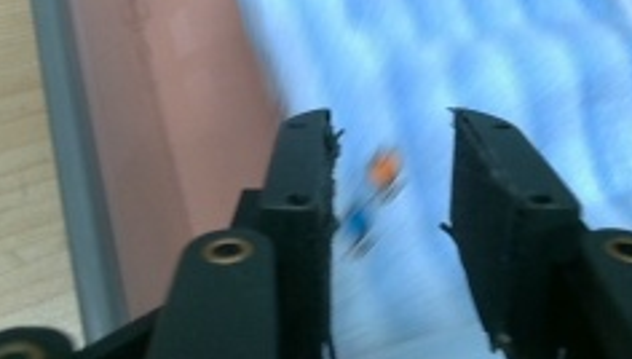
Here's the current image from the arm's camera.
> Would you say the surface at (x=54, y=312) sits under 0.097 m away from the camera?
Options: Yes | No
No
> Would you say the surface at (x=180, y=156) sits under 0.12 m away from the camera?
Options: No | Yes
No
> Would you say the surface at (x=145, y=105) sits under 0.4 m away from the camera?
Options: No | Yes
Yes
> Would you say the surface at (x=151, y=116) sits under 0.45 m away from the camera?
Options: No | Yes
Yes
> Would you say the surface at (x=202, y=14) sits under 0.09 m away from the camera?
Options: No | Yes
No
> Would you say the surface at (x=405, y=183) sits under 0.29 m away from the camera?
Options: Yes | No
Yes
